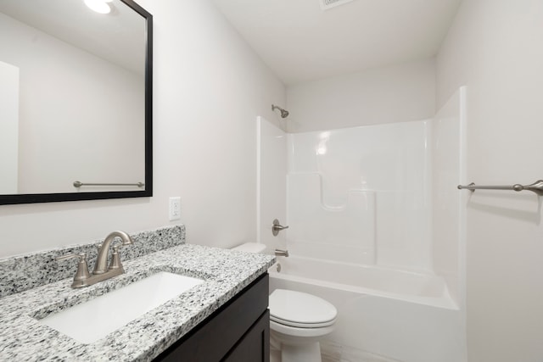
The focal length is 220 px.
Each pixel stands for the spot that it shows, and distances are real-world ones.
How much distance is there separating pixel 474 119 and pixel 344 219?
55.3 inches

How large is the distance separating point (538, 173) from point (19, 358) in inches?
58.8

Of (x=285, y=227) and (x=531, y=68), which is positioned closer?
(x=531, y=68)

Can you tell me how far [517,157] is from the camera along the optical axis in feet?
2.94

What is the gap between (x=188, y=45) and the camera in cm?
129

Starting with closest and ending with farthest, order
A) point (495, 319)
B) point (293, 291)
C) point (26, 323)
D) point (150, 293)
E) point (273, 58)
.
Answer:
point (26, 323) → point (150, 293) → point (495, 319) → point (293, 291) → point (273, 58)

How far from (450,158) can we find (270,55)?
1764mm

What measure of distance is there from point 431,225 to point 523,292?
4.47ft

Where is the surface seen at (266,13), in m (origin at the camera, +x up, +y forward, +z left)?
(1.20, 1.56, 0.03)

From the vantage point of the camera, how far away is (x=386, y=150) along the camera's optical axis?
228 centimetres

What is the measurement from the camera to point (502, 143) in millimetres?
1006

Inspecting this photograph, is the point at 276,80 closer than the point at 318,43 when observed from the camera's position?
No

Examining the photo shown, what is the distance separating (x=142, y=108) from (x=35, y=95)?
359 mm

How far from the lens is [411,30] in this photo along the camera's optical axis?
1733 mm

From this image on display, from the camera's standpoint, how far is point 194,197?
1321 mm

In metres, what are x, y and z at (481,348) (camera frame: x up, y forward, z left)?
(-0.89, 1.16, -1.11)

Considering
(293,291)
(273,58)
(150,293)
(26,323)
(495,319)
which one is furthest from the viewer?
(273,58)

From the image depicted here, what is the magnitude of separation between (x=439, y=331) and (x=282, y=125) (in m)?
2.29

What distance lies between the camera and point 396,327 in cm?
145

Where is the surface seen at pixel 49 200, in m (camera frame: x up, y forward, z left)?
(-0.06, 0.72, 0.74)

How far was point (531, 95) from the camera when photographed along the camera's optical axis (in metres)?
0.81

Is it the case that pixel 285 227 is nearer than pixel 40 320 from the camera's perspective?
No

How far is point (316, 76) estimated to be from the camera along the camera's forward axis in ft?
8.27
